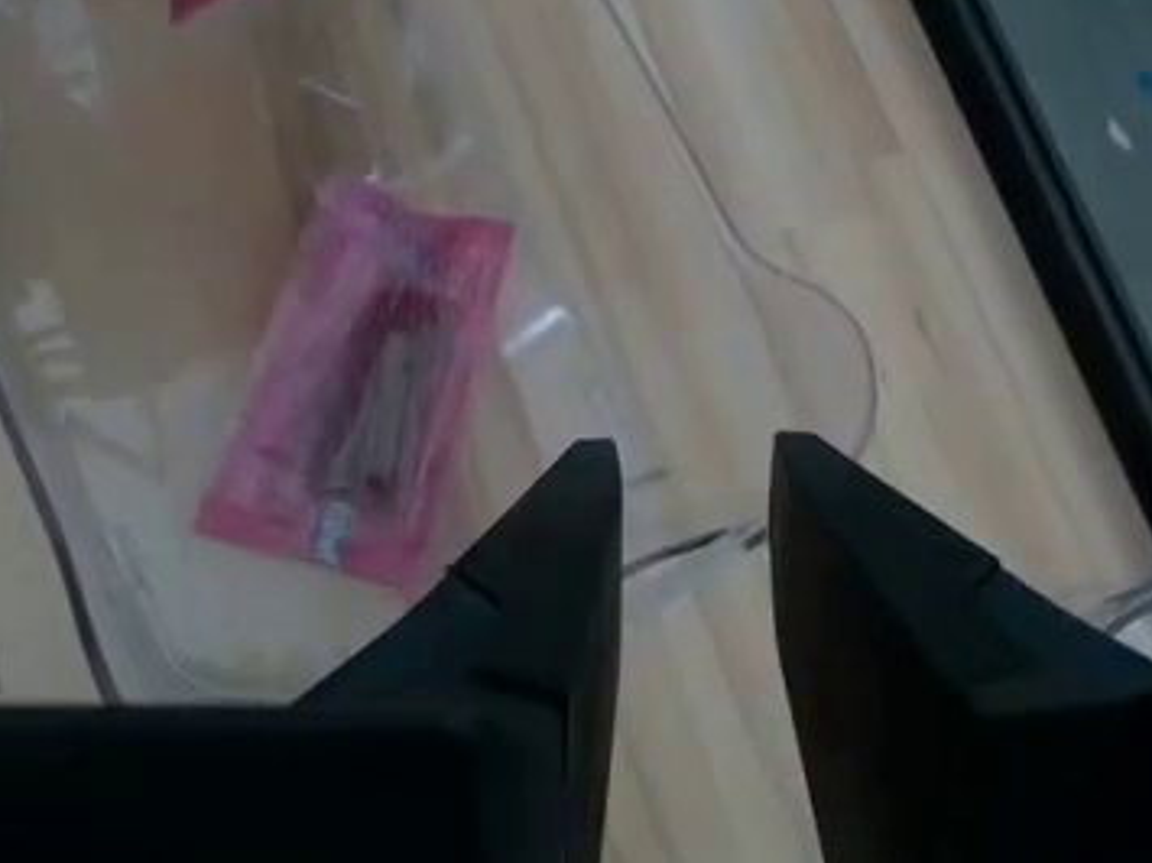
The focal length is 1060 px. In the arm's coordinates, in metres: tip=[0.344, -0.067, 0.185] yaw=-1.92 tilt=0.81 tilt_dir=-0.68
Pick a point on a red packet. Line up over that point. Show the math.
Red packet: at (332, 481)
Spot straight below the gripper: (373, 637)
Error right in the image ≈ -0.014 m
Error up in the image ≈ 0.041 m
Image right, in the arm's axes = (cos(yaw), sin(yaw)) = (cos(-1.92), sin(-1.92)) = (-0.342, -0.940)
Image up, in the arm's axes = (-sin(yaw), cos(yaw)) = (0.940, -0.342)
Move = error right × image right + error up × image up = -0.014 × (-0.342, -0.940) + 0.041 × (0.940, -0.342) = (0.043, -0.001) m
Target = tip + move = (0.344, -0.067) + (0.043, -0.001) = (0.387, -0.068) m
Length of the move = √(0.043² + (-0.001)²) = 0.043 m
Lined up before the move (within 0.02 m)? 0.043 ≥ 0.02, so no
